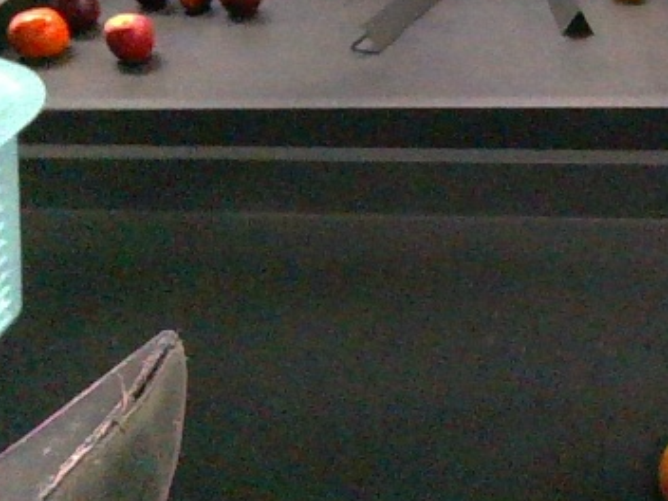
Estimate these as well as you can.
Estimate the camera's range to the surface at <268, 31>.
about 1.28m
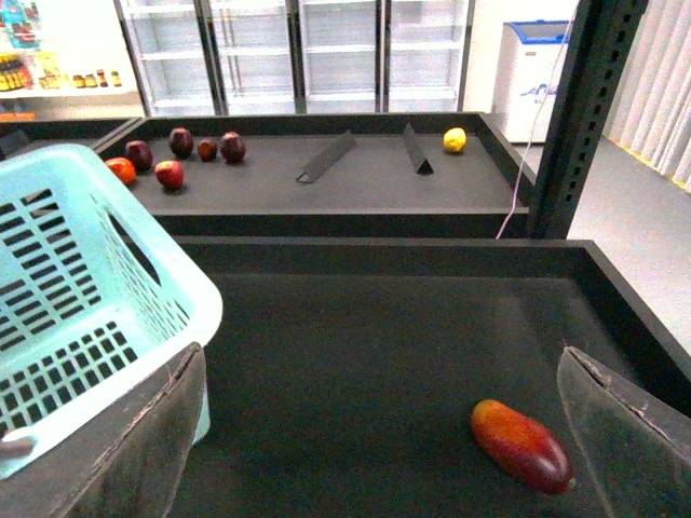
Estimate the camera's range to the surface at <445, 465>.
about 0.50m
